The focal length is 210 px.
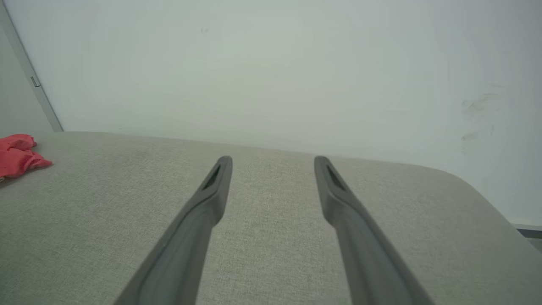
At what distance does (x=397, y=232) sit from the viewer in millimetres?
283

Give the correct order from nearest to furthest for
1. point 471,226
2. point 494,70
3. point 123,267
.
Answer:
1. point 123,267
2. point 471,226
3. point 494,70

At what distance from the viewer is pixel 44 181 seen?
0.344 metres

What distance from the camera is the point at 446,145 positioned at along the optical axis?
1.880 ft

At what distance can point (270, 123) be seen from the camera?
2.054 feet

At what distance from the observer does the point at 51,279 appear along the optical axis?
0.693 feet

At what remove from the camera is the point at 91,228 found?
265 millimetres

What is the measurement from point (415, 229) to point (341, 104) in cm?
36.7

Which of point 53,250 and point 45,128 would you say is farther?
point 45,128

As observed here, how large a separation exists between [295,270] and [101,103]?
82.1cm

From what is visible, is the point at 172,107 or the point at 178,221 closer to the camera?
the point at 178,221

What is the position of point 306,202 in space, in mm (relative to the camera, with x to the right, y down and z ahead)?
(58, 82, 324)

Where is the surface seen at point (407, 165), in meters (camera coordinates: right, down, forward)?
(0.320, 0.036, 0.474)

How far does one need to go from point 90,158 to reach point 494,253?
71.0 centimetres

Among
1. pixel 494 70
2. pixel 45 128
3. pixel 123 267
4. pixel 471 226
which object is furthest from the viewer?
pixel 45 128

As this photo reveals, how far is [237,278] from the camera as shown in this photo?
0.222 m

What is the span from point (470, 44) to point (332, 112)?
1.144ft

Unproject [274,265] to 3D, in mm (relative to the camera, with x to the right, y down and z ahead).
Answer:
(5, 134, 236)

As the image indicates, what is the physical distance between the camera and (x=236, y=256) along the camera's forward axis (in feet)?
0.799

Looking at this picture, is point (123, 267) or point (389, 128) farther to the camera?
point (389, 128)

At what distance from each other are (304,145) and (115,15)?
653mm

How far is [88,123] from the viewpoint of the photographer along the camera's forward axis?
2.454 feet

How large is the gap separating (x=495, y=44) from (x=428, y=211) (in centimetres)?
45.7
